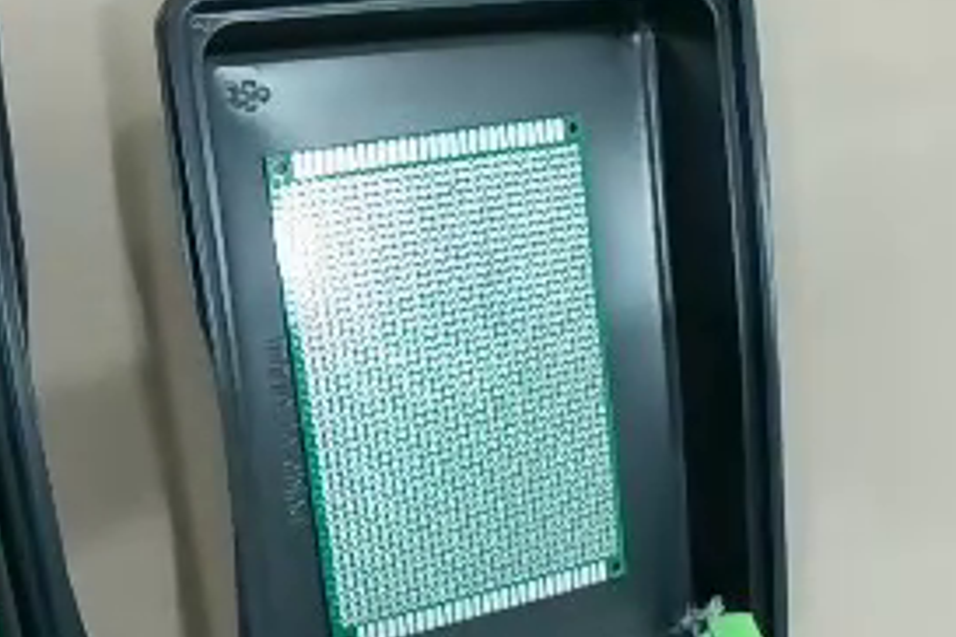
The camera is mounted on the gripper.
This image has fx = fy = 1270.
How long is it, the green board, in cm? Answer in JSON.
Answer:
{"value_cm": 12.0}
